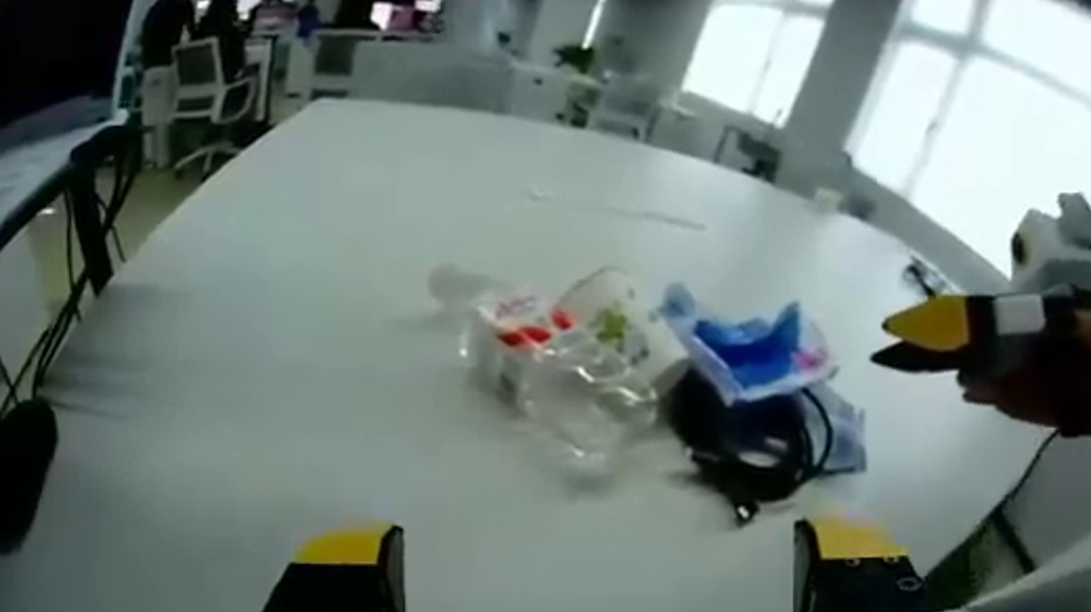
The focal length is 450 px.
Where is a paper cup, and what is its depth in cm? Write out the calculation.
Position in the image: (609, 304)
Opposite edges: (583, 279), (681, 377)
Size in the image = √((681 − 583)² + (377 − 279)²) = 139 px
Actual size ≈ 8.9 cm
Distance from the camera = focal length × actual size / size in the image = 450 × 8.9 / 139 = 28.8 cm
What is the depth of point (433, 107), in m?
0.930
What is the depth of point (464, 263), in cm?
39.0
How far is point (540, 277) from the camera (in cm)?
40.6
